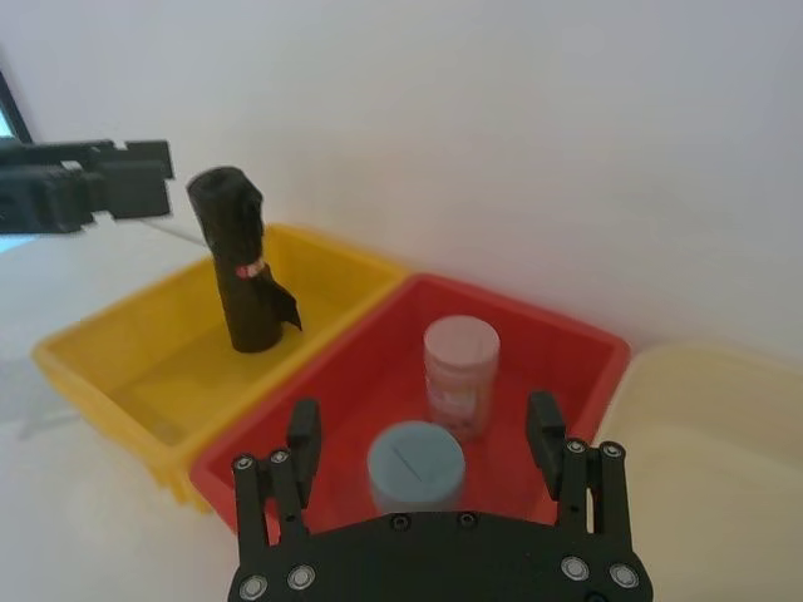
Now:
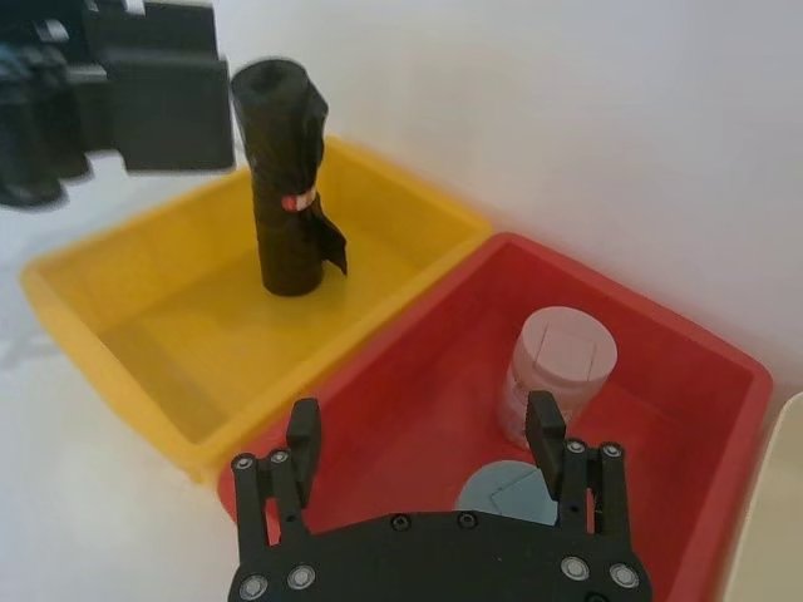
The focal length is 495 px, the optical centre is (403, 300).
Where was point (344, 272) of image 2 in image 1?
[300, 328]
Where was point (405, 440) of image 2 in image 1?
[354, 446]
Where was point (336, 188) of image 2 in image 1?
[290, 265]
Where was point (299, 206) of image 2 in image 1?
[250, 273]
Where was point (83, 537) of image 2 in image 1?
[90, 557]
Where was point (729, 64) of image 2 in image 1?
[531, 125]
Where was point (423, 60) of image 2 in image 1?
[336, 155]
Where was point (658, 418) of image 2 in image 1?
[563, 400]
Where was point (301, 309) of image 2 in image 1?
[265, 361]
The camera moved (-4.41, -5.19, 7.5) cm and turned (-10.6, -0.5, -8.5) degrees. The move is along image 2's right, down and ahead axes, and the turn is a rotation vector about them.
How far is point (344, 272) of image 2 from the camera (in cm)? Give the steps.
Match in image 1: (300, 328)
Lens distortion: small
Corrected for the turn = (300, 328) rotated by (10.6, 0.5, 8.5) degrees = (307, 221)
Parallax in y = 221 - 272 = -51 px
Pixels from centre = 221 - 300 = -79 px
Depth = (focal length * move down - pixels from centre * move ahead) / parallax = (495 * (-5.19) - (-79) * 7.5) / (-51) = (-2569.05 - (-592.5)) / (-51) = -1976.55 / (-51) = 38.8 cm
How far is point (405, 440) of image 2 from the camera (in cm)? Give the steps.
Match in image 1: (354, 446)
Lens distortion: small
Corrected for the turn = (354, 446) rotated by (10.6, 0.5, 8.5) degrees = (346, 343)
Parallax in y = 343 - 440 = -97 px
Pixels from centre = 343 - 300 = 43 px
Depth = (focal length * move down - pixels from centre * move ahead) / parallax = (495 * (-5.19) - 43 * 7.5) / (-97) = (-2569.05 - 322.5) / (-97) = -2891.55 / (-97) = 29.8 cm
